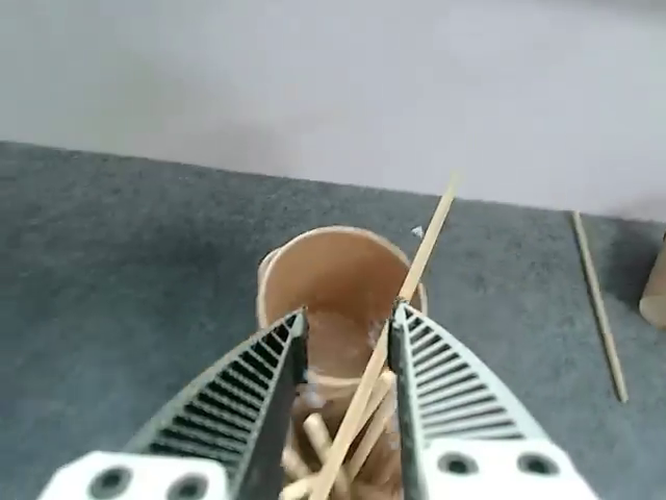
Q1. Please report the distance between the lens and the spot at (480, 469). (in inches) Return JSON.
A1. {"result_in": 2.9}

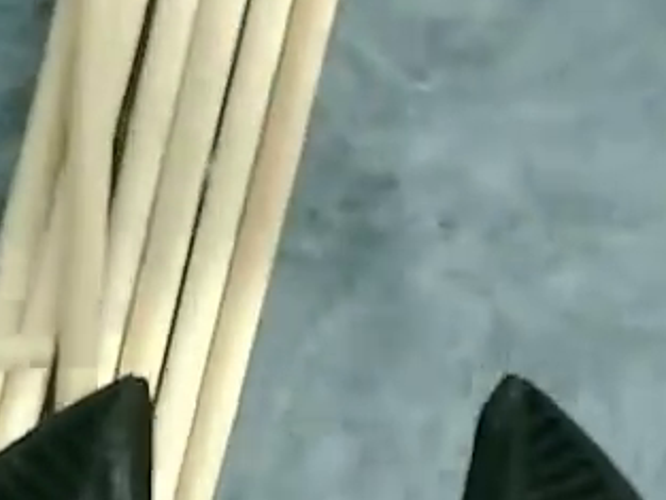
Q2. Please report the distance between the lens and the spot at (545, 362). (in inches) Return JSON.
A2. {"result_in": 5.9}

